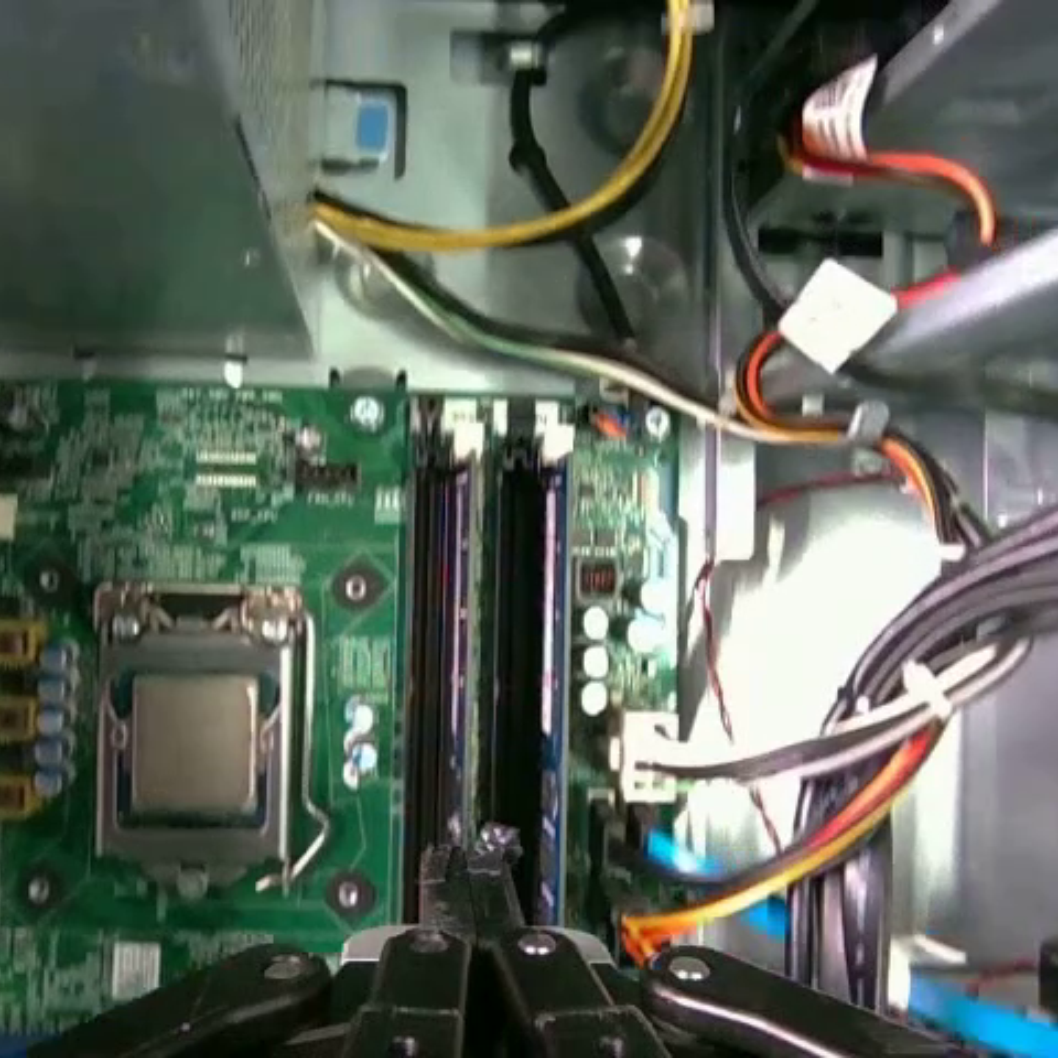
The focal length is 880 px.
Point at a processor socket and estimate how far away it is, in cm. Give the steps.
Position in the image: (197, 741)
Endpoints: (204, 587), (204, 867)
Size in the image = 867 - 587 = 280 px
True size ≈ 6.7 cm
Depth = focal length × true size / size in the image = 880 × 6.7 / 280 = 21.1 cm
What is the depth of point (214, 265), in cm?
15.5
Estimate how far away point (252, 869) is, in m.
0.212
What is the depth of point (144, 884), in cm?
21.2
